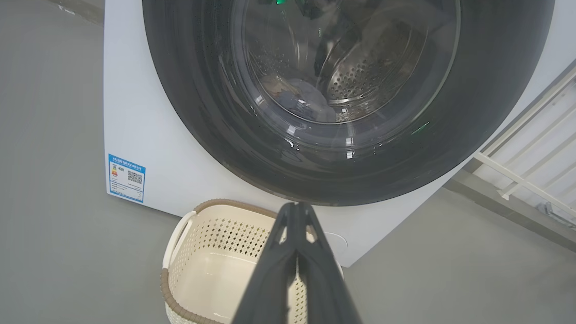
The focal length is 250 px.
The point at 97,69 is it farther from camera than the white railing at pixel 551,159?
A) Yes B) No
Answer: B) No
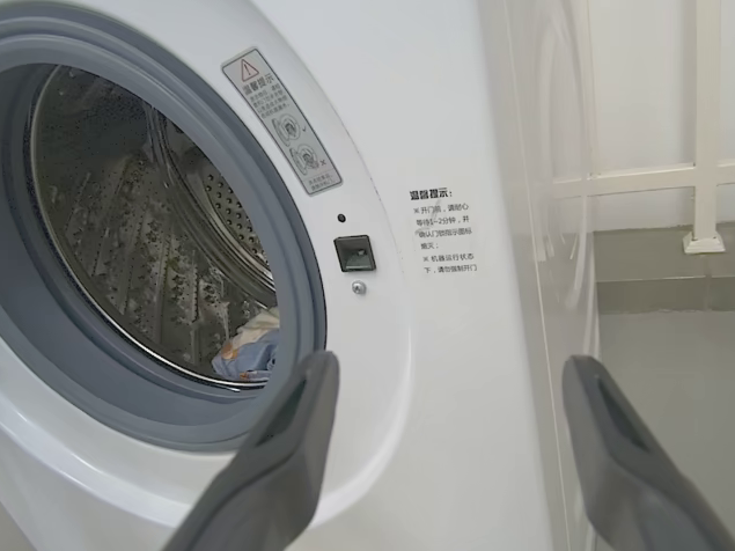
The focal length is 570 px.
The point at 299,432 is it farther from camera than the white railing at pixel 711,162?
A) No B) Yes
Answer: A) No
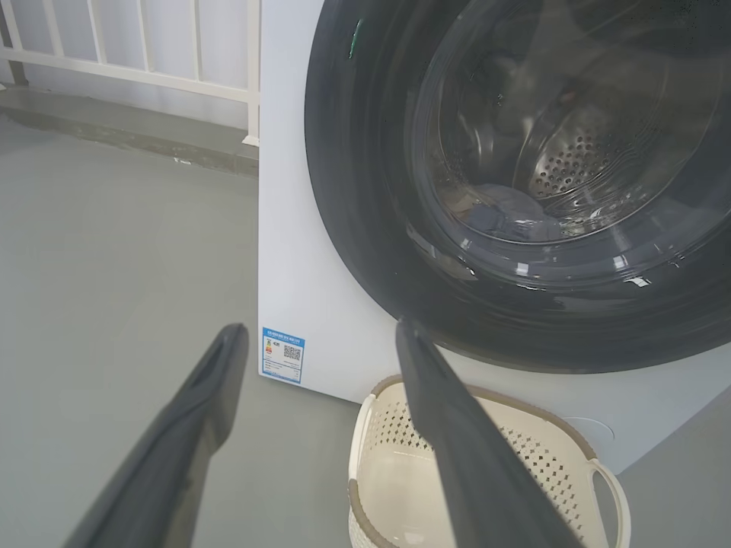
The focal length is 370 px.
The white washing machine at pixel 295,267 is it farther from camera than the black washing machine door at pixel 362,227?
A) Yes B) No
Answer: A) Yes
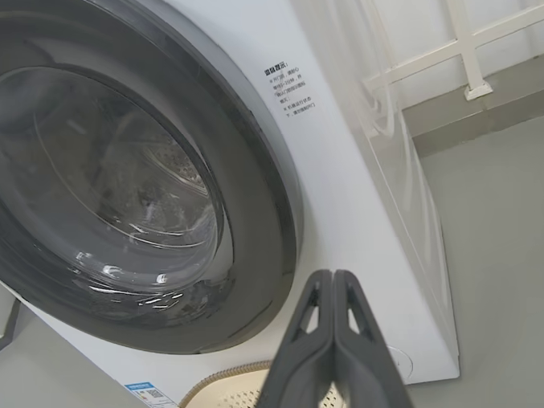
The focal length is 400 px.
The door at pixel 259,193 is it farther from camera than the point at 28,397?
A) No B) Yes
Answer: A) No
